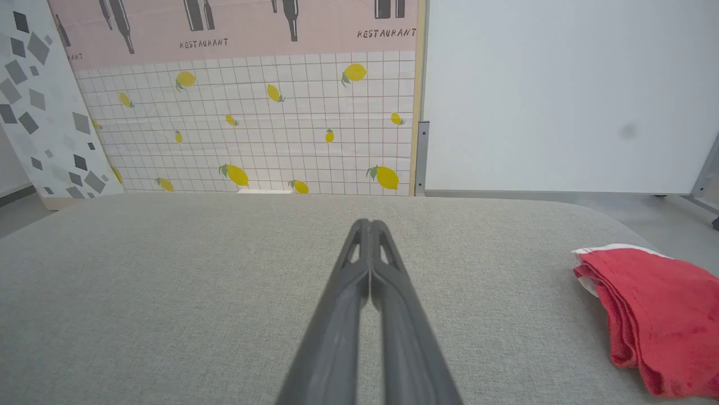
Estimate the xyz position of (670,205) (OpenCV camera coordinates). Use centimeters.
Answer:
(130.8, 1.8, 111.3)

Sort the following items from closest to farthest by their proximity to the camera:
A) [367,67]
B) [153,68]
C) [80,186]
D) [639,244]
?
[639,244], [367,67], [153,68], [80,186]

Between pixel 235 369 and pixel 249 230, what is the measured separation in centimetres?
21.0

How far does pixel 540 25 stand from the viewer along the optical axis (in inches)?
34.00

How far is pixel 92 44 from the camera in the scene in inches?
36.42

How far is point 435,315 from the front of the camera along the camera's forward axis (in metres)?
0.26

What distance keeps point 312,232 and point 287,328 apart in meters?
0.16

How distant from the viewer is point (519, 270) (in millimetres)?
315

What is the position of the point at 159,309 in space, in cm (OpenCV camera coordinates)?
(-20.7, 11.2, 28.1)

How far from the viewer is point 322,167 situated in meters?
1.03

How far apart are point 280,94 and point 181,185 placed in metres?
0.61

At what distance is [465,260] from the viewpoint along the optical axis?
0.33 m

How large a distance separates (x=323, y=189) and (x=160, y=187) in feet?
2.36

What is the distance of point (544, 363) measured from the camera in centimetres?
22.0

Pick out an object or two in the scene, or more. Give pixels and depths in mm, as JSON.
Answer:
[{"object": "garment", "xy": [651, 315], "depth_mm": 217}]

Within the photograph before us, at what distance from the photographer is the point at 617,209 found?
111.4 cm

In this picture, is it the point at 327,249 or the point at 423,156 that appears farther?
the point at 423,156

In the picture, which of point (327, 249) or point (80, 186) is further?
point (80, 186)
